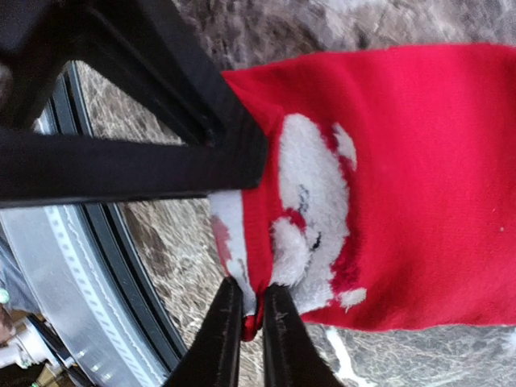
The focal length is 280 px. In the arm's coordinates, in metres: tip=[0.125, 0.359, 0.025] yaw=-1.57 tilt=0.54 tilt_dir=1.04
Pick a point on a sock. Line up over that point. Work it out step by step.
Sock: pixel (380, 213)
Spot straight below the gripper: (253, 292)
Error right in the picture ≈ 0.032 m
Error up in the picture ≈ 0.029 m
Picture right, in the arm's axes = (cos(yaw), sin(yaw)) = (cos(-1.57), sin(-1.57)) = (0.001, -1.000)
Picture up, in the arm's axes = (-sin(yaw), cos(yaw)) = (1.000, 0.001)
Move = error right · picture right + error up · picture up = 0.032 · (0.001, -1.000) + 0.029 · (1.000, 0.001) = (0.029, -0.032) m
Target = tip + move = (0.125, 0.359) + (0.029, -0.032) = (0.154, 0.327) m
Distance to move = √(0.029² + (-0.032)²) = 0.043 m
Lined up before the move (within 0.02 m)? 0.043 ≥ 0.02, so no
